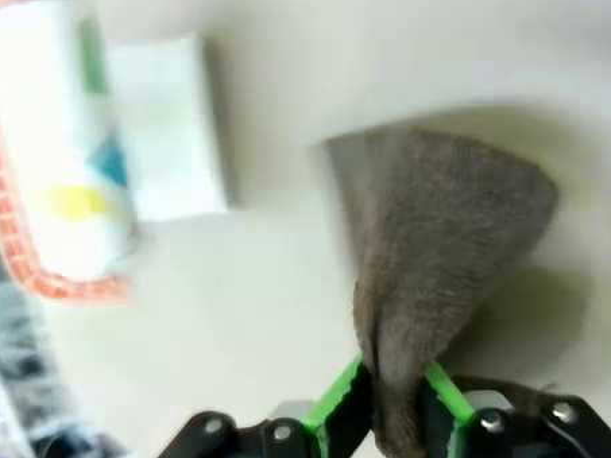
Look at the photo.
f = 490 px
pixel (70, 42) depth value (centimeters) = 14.3
camera range to pixel (599, 340) (centimeters) = 17.9
pixel (546, 418) distance from viewpoint (centimeters) = 8.6
Euclidean pixel (546, 418)–pixel (165, 62) (centimeters) = 25.1
pixel (336, 89) → pixel (599, 340) length (centimeters) = 16.7
pixel (165, 62) depth estimate (centimeters) = 25.8
pixel (336, 89) camera depth (centimeters) = 23.2
depth at pixel (595, 127) (centimeters) = 16.2
